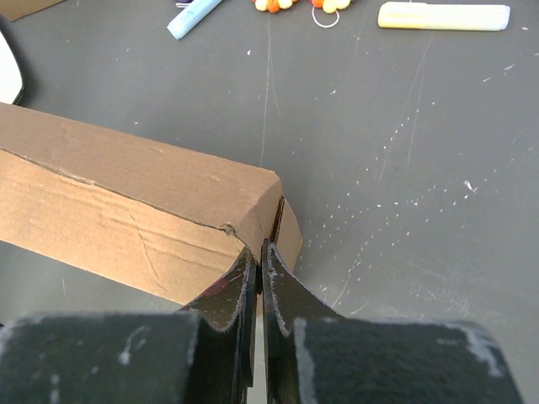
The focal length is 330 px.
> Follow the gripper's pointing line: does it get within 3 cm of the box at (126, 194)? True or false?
false
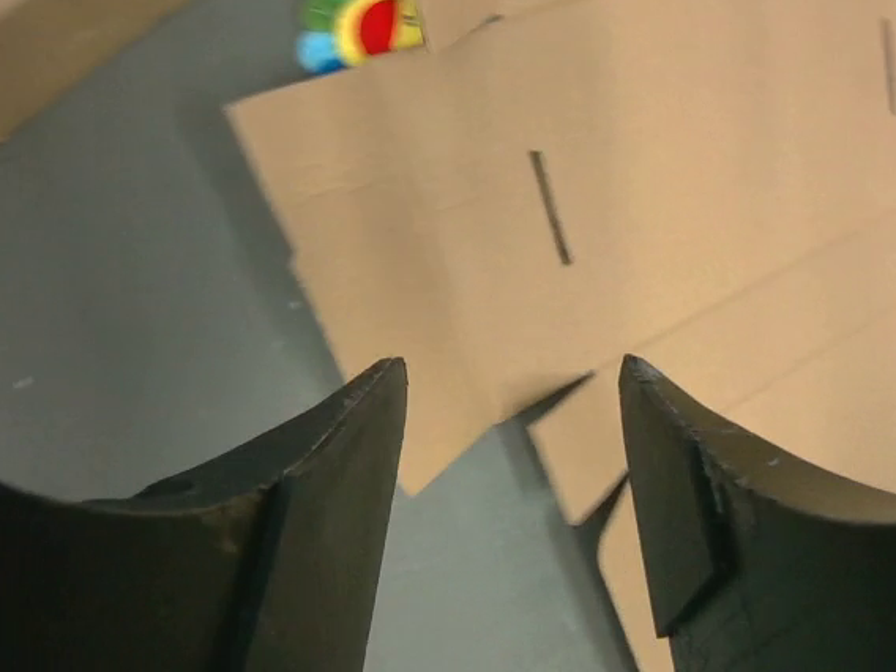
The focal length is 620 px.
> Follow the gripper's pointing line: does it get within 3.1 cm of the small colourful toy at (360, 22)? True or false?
false
